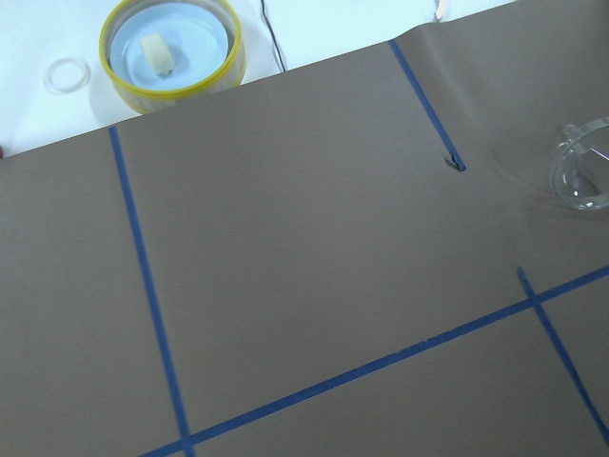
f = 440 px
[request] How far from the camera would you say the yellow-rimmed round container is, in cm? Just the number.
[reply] 60.1
